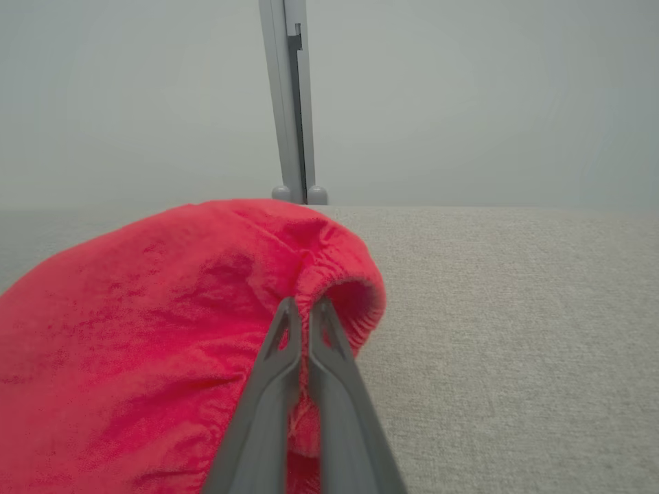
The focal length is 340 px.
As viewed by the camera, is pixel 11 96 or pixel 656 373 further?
pixel 11 96

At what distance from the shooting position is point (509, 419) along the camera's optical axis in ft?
0.526

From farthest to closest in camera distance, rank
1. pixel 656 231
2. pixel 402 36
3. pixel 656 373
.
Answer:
pixel 402 36 > pixel 656 231 > pixel 656 373

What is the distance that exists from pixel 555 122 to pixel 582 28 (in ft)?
0.416

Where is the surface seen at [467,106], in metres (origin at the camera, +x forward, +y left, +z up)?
(0.574, -0.218, 0.222)

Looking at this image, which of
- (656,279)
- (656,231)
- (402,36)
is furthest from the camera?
(402,36)

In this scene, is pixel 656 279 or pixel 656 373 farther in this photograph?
pixel 656 279

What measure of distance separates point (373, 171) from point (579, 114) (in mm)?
325

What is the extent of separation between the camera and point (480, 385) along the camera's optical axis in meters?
0.175

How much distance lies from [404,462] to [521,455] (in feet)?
0.169

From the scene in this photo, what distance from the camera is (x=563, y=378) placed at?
179mm

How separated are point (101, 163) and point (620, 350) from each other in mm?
847

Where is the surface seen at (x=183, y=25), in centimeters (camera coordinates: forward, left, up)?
(54.1, 23.3, 35.4)

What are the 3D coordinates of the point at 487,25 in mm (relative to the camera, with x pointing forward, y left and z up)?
(512, -220, 311)

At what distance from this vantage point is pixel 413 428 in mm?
156

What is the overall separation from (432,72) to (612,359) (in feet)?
1.607

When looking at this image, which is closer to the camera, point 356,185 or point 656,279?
point 656,279

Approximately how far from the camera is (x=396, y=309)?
219mm

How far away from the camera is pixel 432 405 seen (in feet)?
0.543

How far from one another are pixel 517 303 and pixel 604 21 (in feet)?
1.647

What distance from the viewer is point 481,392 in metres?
0.171

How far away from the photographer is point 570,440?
15.2cm

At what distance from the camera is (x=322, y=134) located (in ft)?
2.045
